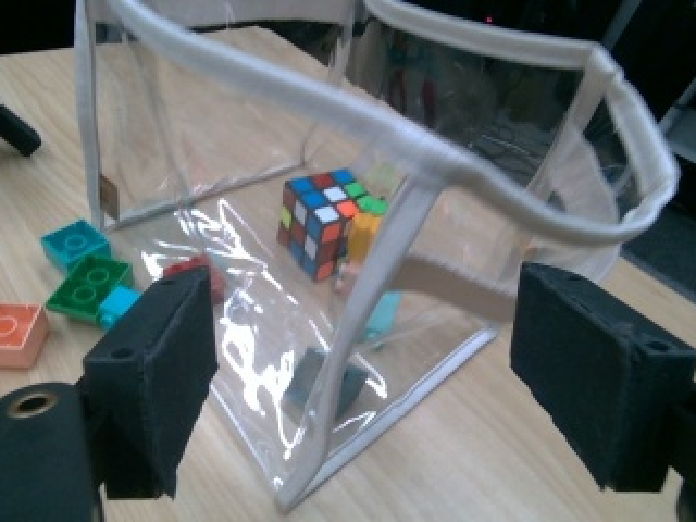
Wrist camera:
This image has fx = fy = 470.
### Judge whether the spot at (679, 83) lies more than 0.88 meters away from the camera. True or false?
true

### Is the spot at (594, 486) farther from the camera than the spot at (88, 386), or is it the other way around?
the spot at (594, 486)

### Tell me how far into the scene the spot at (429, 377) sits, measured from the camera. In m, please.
0.318 meters

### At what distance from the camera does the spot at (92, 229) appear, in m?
0.318 meters

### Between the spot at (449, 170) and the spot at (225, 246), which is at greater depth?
the spot at (225, 246)

